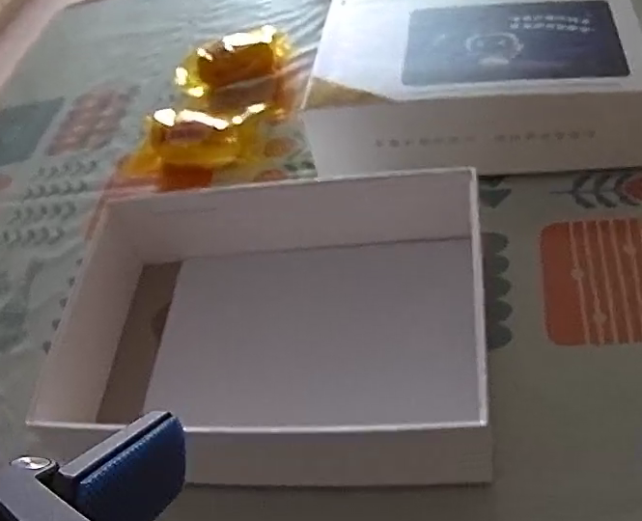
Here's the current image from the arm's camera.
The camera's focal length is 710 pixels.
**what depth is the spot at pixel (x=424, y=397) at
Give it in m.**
Roughly 0.362 metres from the viewpoint.

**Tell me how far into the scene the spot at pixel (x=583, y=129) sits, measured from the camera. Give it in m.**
It's 0.424 metres away.

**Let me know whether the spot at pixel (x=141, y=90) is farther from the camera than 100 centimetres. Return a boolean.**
False

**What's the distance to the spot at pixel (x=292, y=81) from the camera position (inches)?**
23.3 inches, roughly.

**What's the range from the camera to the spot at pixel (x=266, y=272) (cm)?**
Its depth is about 44.3 centimetres.

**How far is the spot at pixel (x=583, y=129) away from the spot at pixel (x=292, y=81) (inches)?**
~10.3 inches

